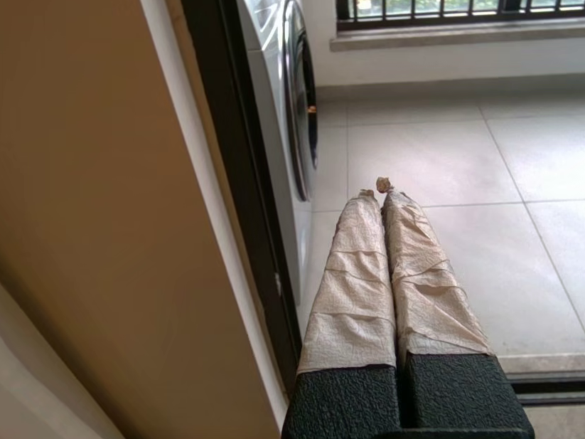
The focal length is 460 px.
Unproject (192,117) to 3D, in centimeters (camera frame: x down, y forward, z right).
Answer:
(-10.6, 49.5, -10.2)

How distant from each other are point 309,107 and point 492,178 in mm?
731

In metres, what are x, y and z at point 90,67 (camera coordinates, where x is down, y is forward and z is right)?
(-0.130, 0.414, -0.171)

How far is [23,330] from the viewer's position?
0.597 m

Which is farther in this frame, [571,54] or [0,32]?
[571,54]

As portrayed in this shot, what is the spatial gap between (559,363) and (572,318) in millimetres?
183

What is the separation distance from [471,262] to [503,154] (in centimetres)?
57.9

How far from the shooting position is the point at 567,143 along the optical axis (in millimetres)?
1660

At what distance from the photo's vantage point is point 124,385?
0.786m

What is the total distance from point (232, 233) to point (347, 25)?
1.719 meters

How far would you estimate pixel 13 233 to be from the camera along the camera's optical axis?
55.5 centimetres

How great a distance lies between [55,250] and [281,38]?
59.2 cm

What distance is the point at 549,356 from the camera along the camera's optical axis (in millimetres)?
1027

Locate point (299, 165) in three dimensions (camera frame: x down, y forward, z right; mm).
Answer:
(-121, 1047, 18)

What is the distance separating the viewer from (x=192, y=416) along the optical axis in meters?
0.857

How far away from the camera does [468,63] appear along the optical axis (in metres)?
2.032

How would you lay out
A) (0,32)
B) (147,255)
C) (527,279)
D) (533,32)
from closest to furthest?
(0,32), (147,255), (527,279), (533,32)

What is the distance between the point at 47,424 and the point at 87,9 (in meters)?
0.520

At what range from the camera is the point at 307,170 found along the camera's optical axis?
119.9cm

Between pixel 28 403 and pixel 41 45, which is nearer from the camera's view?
pixel 41 45

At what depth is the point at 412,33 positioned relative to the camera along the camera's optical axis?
199.0cm

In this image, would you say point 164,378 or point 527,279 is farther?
point 527,279

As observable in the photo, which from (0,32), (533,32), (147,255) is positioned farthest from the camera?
(533,32)
